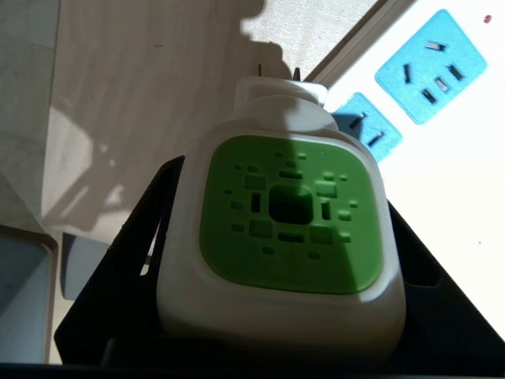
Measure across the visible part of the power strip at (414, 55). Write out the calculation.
Physical size ~ 8.6 cm
Edge pixels: (372, 15), (483, 122)
Apparent size = sqrt((483 - 372)**2 + (122 - 15)**2) = 154 px
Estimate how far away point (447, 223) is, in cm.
21.6
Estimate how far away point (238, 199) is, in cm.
7.9
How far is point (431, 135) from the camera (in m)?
0.195
